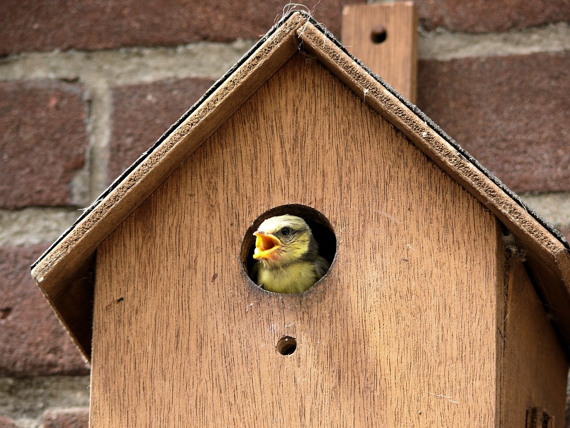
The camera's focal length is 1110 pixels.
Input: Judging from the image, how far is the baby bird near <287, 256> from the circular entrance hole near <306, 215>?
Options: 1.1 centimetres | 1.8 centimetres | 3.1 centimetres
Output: 3.1 centimetres
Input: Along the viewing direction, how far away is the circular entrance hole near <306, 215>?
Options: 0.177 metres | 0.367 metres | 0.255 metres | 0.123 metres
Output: 0.367 metres
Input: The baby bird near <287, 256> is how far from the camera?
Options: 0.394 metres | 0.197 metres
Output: 0.394 metres
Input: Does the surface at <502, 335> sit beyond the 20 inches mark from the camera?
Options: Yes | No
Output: No
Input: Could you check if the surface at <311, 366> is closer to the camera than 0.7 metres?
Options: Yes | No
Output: Yes
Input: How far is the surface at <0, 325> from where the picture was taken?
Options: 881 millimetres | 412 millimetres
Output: 412 millimetres
